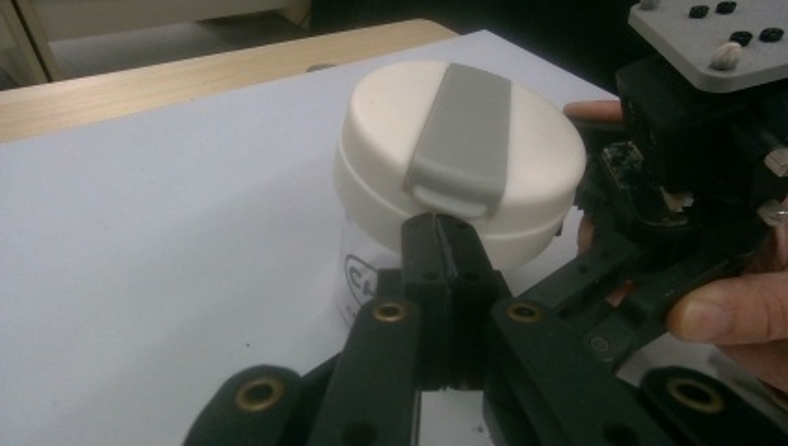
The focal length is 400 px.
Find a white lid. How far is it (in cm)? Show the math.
Location: (459, 158)
Edges: (340, 135), (572, 196)
Size in the image = sqrt((572 - 340)^2 + (196 - 135)^2) = 240 px
Physical size ≈ 7.1 cm
Distance = focal length * physical size / size in the image = 400 * 7.1 / 240 = 11.8 cm
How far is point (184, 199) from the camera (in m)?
0.24
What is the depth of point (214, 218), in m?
0.23
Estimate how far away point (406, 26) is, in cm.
55.1
